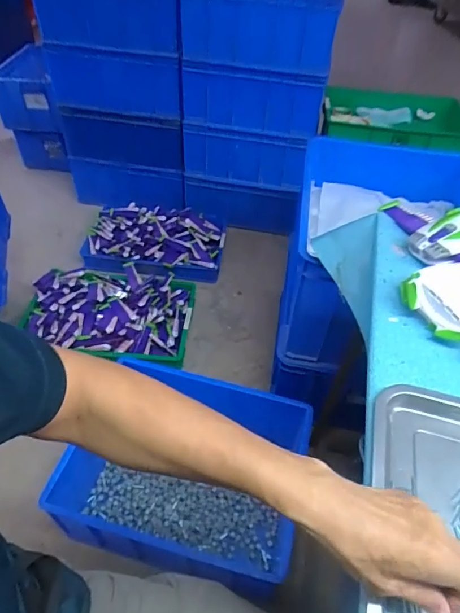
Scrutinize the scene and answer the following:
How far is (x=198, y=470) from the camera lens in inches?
13.82

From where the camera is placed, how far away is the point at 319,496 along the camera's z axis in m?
0.32

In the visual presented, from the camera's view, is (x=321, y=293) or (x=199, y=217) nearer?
(x=321, y=293)

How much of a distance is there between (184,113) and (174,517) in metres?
1.27

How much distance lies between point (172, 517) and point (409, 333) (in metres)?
0.78

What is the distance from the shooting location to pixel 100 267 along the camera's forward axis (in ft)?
5.19

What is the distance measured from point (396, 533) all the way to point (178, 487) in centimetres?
88.0

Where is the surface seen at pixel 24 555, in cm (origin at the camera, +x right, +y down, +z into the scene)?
(-20.9, 25.3, 43.8)

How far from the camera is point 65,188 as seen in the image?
1.87 m

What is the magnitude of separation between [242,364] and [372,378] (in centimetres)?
88.8

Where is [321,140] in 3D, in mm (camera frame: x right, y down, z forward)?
(260, -471, 1220)

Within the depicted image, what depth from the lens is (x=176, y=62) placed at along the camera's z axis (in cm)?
140.8

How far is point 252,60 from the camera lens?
1.43 meters

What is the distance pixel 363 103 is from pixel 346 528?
1801 millimetres

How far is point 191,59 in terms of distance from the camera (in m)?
1.48

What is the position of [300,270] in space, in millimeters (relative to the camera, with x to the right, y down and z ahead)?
(145, -74, 892)

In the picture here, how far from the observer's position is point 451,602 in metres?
0.33

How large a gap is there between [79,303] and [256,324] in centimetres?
59.9

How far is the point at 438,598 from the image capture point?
0.33m

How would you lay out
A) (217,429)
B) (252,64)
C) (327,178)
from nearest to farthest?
(217,429), (327,178), (252,64)

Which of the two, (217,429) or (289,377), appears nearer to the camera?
(217,429)

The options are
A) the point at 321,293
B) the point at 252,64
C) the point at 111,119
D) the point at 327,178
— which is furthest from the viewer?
the point at 111,119

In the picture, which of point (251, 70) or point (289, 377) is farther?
point (251, 70)
